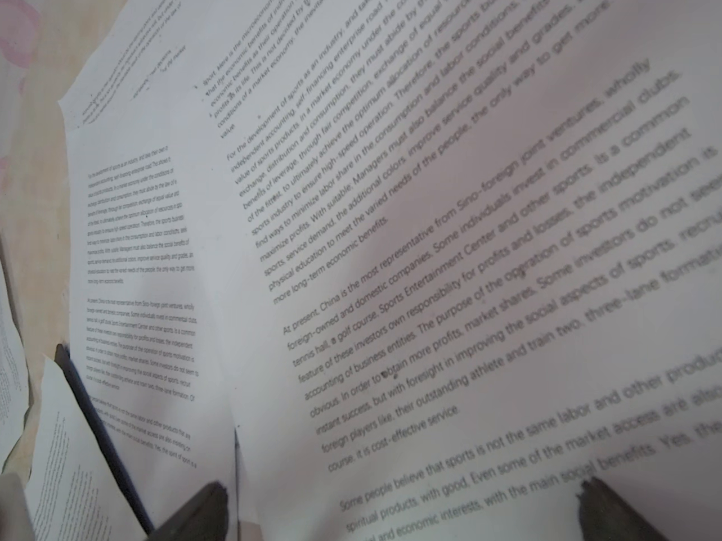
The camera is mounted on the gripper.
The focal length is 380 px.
1. For this image, determine the depth of the spot at column 219, row 291.
Around 19.2 cm.
2. i need the depth for the spot at column 662, row 369
Around 8.0 cm.
3. In terms of distance from the camera, does the spot at column 89, row 49 exceed the spot at column 28, row 388? True or false?
False.
4. Quick check: how far is the spot at column 172, row 281 from the spot at column 466, row 191?
Around 17.5 cm.
5. Could you work out the distance between the spot at column 686, row 247 and the spot at column 662, row 369?
Around 2.7 cm.
6. does the spot at column 172, row 281 exceed 32 cm in distance from the camera
True or false?
False.
7. what depth is the spot at column 466, row 191 at
Around 11.3 cm.
8. I'd like the distance from the camera to the spot at column 686, row 247.
Around 7.8 cm.
